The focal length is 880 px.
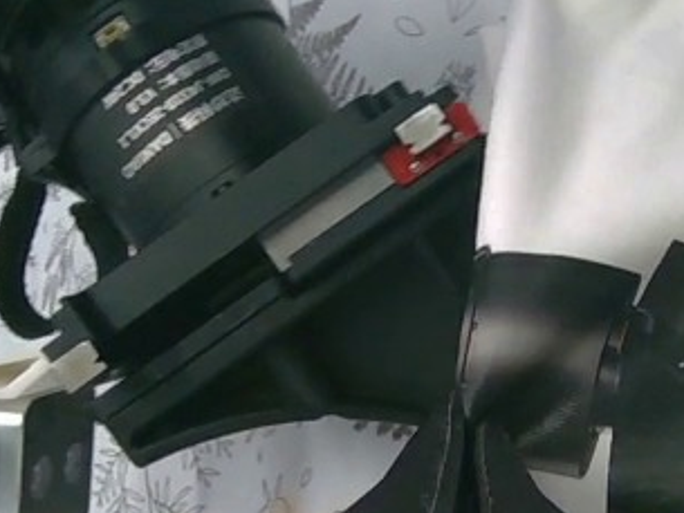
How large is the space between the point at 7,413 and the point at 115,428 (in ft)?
0.126

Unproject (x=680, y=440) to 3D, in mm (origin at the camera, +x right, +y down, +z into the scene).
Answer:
(59, 32, 146)

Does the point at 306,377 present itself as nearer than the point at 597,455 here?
No

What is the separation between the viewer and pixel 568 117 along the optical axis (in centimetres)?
18.3

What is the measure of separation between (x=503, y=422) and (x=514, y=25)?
0.094 meters

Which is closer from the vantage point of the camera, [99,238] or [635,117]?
[635,117]

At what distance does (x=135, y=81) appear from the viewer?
0.187 metres

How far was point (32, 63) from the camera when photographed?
0.198m

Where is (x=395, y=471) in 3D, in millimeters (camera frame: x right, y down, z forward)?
(7, 28, 112)

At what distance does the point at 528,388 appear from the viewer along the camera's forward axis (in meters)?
0.154

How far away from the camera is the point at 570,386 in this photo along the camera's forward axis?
6.08 inches

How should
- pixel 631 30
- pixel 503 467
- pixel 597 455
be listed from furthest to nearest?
pixel 631 30 → pixel 597 455 → pixel 503 467

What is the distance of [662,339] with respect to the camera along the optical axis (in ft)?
0.509

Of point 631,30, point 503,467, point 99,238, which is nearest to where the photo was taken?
point 503,467

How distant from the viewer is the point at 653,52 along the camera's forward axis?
188mm

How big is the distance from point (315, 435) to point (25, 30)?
0.137 meters

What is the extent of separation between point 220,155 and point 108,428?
0.059 meters

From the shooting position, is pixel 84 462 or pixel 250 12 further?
pixel 84 462

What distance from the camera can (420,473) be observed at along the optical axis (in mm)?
110

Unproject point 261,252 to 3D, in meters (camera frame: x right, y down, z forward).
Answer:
(-0.015, -0.001, 0.177)

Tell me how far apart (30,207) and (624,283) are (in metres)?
0.139

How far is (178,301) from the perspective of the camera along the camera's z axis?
17.7 cm

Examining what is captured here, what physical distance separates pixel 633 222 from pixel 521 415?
1.81 inches
